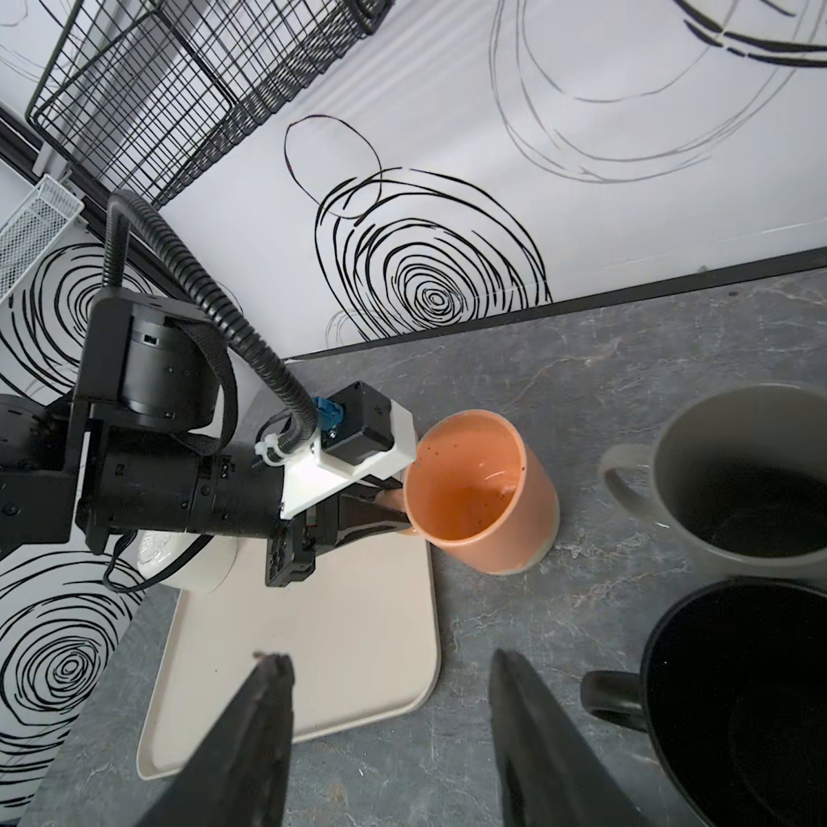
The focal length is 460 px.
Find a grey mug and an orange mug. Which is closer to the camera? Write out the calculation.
Grey mug: pixel (784, 429), depth ≈ 21.2 cm
Orange mug: pixel (481, 463), depth ≈ 35.6 cm
Compare the depths: 21.2 < 35.6
Closer: grey mug
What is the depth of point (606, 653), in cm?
28.7
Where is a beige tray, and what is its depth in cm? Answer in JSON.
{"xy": [352, 621], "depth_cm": 42.3}
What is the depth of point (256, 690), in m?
0.08
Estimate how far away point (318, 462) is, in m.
0.24
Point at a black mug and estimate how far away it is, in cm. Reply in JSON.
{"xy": [802, 721], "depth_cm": 22.0}
